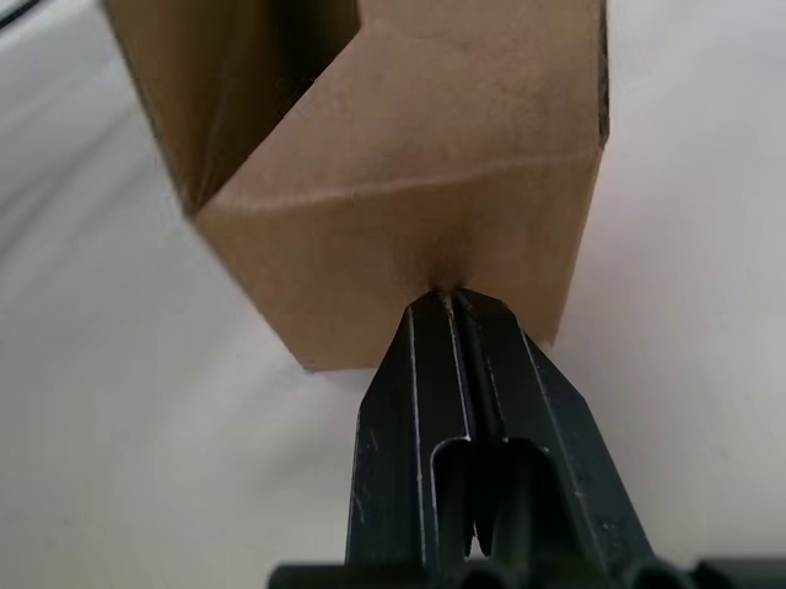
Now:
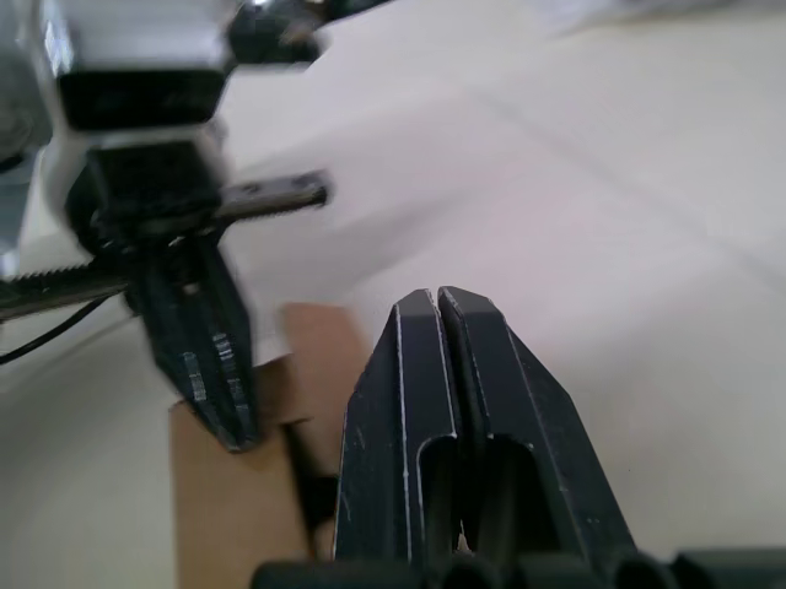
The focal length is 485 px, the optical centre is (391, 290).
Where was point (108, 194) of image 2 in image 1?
out of view
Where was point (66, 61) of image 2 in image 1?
out of view
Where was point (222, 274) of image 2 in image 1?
moved
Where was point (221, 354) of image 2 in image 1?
moved
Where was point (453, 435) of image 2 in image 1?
on the gripper
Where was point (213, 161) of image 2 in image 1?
out of view
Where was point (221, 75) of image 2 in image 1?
out of view
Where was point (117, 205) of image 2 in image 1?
out of view
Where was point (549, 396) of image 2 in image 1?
on the gripper
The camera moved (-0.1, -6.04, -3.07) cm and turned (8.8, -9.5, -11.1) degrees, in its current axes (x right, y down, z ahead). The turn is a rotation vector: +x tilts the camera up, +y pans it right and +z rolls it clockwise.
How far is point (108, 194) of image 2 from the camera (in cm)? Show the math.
Match in image 1: out of view, so can't triangulate
Depth ≈ 14.9 cm
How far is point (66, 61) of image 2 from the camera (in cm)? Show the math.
Match in image 1: out of view, so can't triangulate
Depth ≈ 11.2 cm
